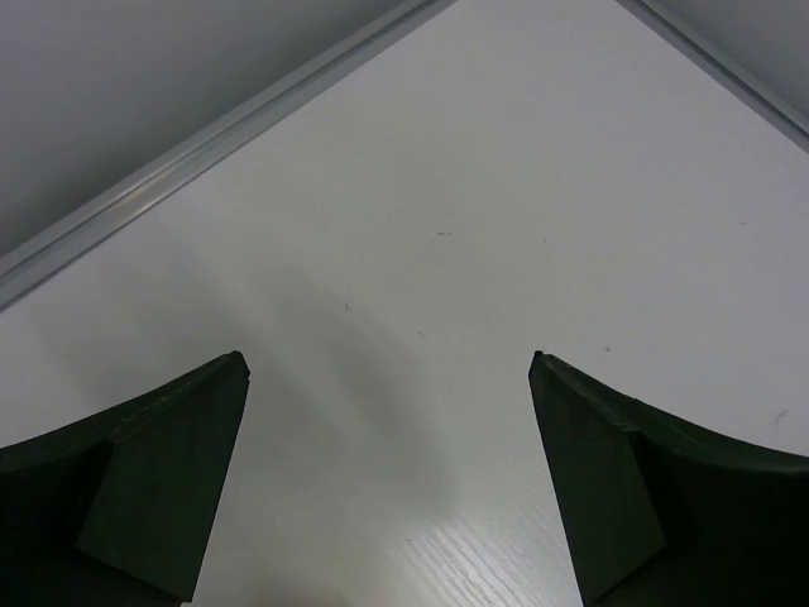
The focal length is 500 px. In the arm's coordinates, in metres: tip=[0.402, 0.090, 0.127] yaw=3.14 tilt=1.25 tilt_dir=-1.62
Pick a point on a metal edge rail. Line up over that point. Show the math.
Metal edge rail: at (190, 158)
Where the gripper would land: (364, 421)
Gap right in the image ≈ -0.114 m
Gap up in the image ≈ 0.167 m
Image right, in the arm's axes = (cos(yaw), sin(yaw)) = (cos(3.14), sin(3.14)) = (-1.000, 0.002)
Image up, in the arm's axes = (-sin(yaw), cos(yaw)) = (-0.002, -1.000)
Move = gap right × image right + gap up × image up = -0.114 × (-1.000, 0.002) + 0.167 × (-0.002, -1.000) = (0.114, -0.167) m
New position = tip + move = (0.402, 0.090) + (0.114, -0.167) = (0.516, -0.077) m
Distance to move = √(0.114² + (-0.167)²) = 0.202 m
Already lined up (within 0.02 m)? 0.202 ≥ 0.02, so no
